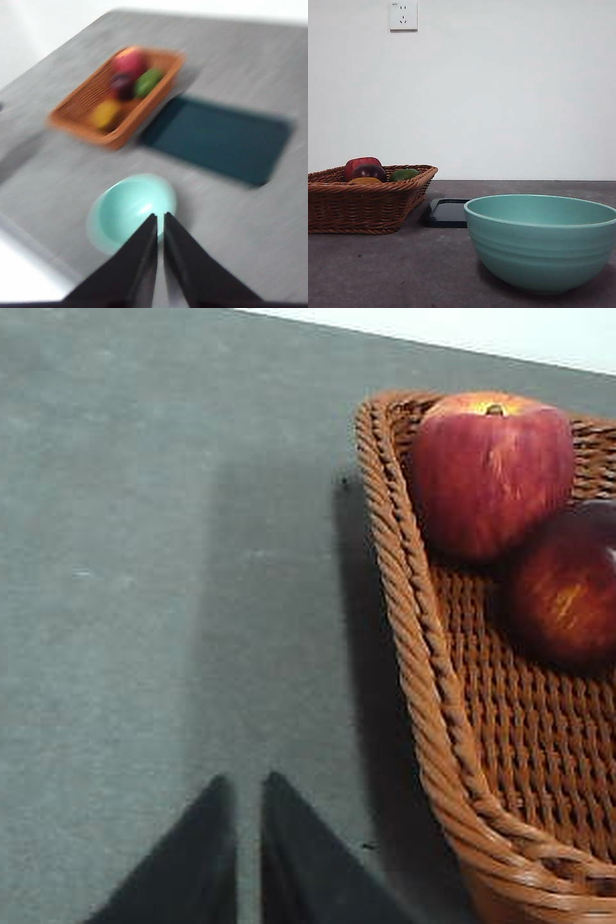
(1) Range to the point at <564, 724>, in cm? Round it.
Solution: Its depth is about 33 centimeters.
(2) Please tell me the depth of the point at <554, 396> as seen from the camera. In cm, please. Round it.
Solution: Close to 66 centimeters.
(3) Is the point at <176, 793> or the point at <499, 513> the nearer one?
Solution: Closer: the point at <176, 793>
